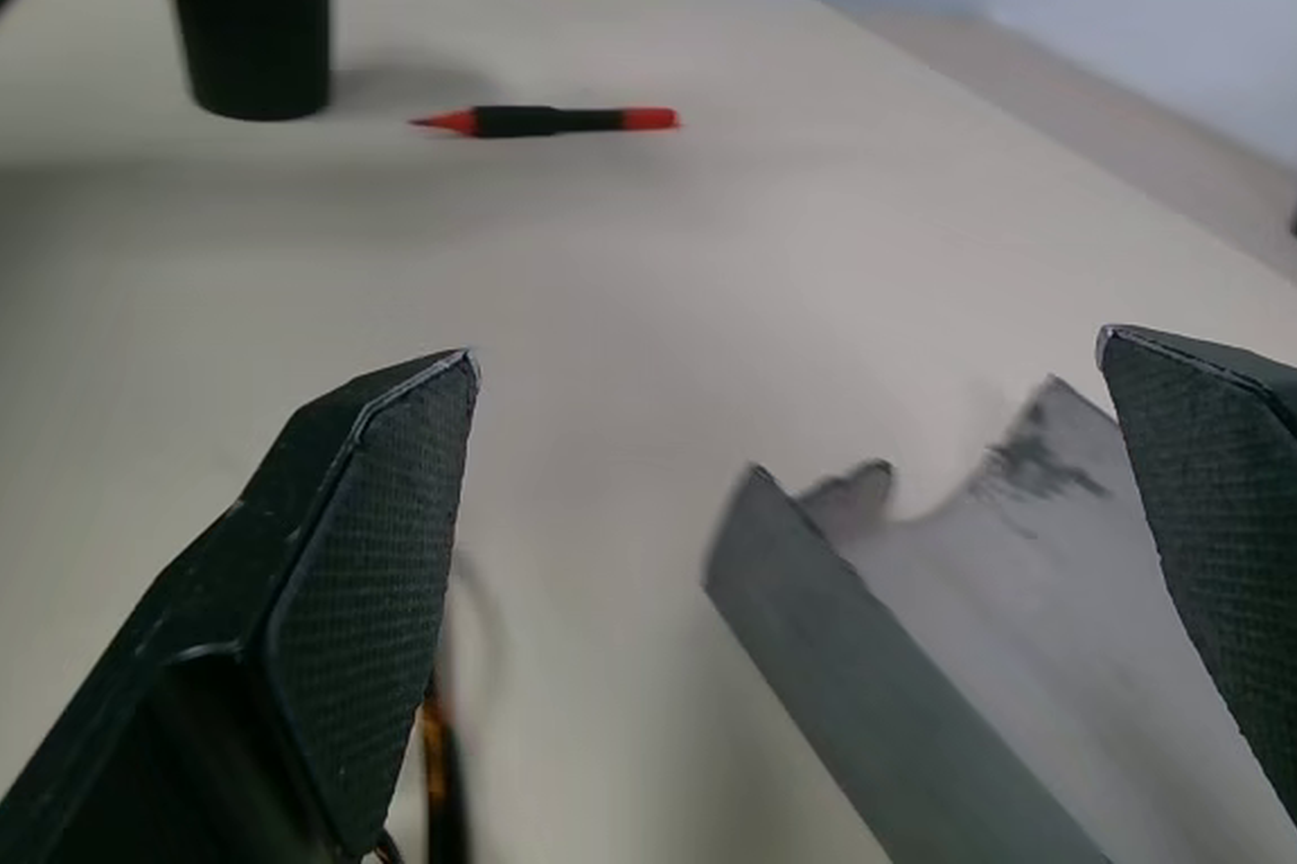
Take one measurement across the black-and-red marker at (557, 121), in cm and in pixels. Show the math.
Actual size ≈ 13.2 cm
Endpoints: (413, 121), (677, 121)
Size in pixels = 677 - 413 = 264 px
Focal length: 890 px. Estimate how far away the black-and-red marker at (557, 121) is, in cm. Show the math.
Depth = focal length · actual size / size in pixels = 890 · 13.2 / 264 = 44.5 cm
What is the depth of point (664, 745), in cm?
17.2
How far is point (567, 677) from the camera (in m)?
0.181
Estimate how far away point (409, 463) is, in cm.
8.0
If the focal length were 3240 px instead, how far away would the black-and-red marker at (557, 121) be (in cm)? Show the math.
Depth = focal length · actual size / size in pixels = 3240 · 13.2 / 264 = 162.0 cm
